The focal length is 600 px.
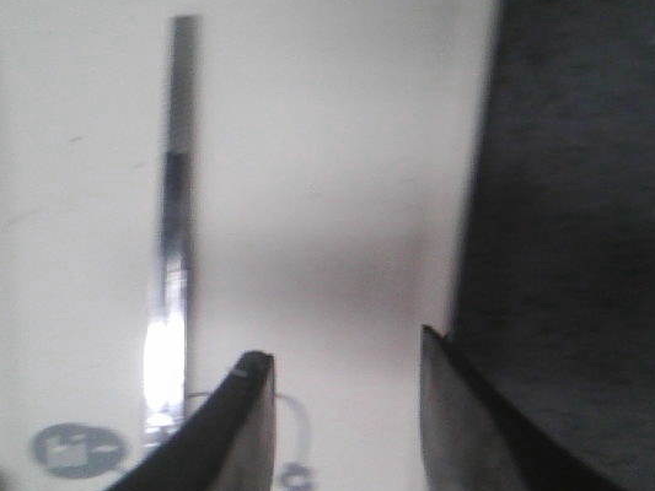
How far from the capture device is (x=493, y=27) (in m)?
0.18

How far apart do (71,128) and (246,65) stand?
5.7cm

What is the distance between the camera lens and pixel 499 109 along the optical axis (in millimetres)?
180

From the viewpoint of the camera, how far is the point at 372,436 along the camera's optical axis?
0.19m

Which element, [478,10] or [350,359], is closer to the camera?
[478,10]

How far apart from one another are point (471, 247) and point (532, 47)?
0.204 feet

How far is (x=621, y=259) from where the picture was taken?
0.18 m

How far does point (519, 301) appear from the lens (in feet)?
0.61

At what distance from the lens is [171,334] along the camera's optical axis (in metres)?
0.19

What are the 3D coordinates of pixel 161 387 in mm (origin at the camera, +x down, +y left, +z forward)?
(45, 52, 194)

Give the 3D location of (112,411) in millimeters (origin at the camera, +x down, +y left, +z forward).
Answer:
(53, 68, 197)

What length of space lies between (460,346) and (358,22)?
10.3 cm

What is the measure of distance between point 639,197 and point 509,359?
0.06 meters

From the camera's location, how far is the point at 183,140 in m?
0.18

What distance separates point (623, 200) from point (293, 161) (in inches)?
3.94

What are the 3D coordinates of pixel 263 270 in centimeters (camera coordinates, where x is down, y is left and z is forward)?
(0.8, 2.0, 18.9)

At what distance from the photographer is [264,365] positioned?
0.346ft

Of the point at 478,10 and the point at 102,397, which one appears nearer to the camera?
the point at 478,10

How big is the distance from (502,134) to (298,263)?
7.3 centimetres

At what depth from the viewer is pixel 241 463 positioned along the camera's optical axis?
3.31 inches

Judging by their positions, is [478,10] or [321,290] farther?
[321,290]
